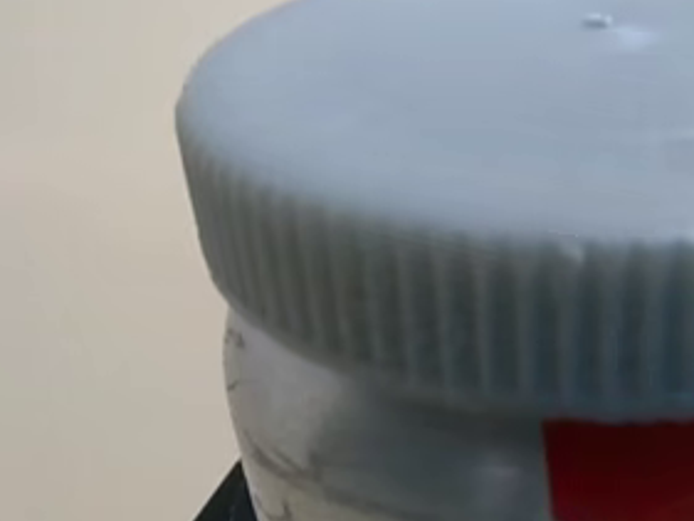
Estimate the distance between the camera and the spot at (334,23). (Unit: cm) 7.9 centimetres
Tell me the distance from the viewpoint to the spot at (309,425). (Unit: cm) 6.6 centimetres
How far apart are the spot at (334,23) and the spot at (287,398) in real space, point to point? (Unit: cm) 3.0 centimetres
